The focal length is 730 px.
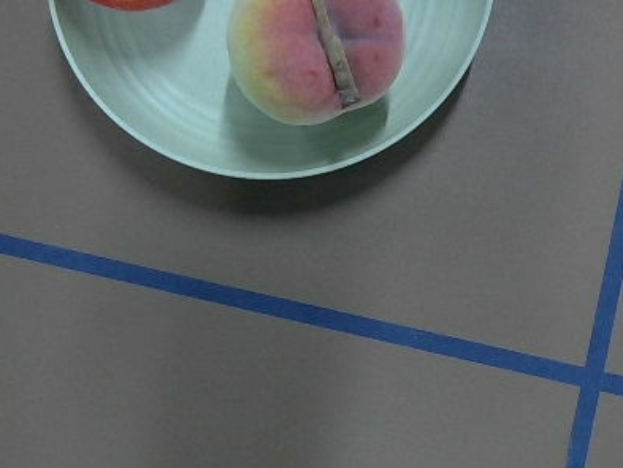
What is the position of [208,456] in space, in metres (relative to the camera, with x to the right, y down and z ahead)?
(-0.053, 0.114, 0.378)

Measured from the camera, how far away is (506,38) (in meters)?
0.39

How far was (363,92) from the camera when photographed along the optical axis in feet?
1.06

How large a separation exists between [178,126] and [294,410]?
0.16 m

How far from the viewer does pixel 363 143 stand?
370 mm

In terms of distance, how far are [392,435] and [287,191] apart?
0.14m

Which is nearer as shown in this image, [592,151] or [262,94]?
[262,94]

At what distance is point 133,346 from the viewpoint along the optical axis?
0.39 meters

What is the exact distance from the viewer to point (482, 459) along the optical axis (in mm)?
371

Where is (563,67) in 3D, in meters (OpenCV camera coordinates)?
(0.136, -0.090, 0.389)

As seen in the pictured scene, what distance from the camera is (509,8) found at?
0.39 metres

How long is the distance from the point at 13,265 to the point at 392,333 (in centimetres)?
20.2

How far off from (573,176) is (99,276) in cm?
25.6

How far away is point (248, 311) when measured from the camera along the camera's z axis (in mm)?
384

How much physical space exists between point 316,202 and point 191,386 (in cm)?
11.6

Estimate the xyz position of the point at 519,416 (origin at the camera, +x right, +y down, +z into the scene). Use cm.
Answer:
(10.7, 9.4, 37.2)

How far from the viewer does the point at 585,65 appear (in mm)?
389

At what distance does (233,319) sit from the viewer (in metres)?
0.38

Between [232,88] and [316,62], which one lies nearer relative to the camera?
[316,62]

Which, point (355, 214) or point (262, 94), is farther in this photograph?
point (355, 214)

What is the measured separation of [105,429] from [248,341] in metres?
0.09
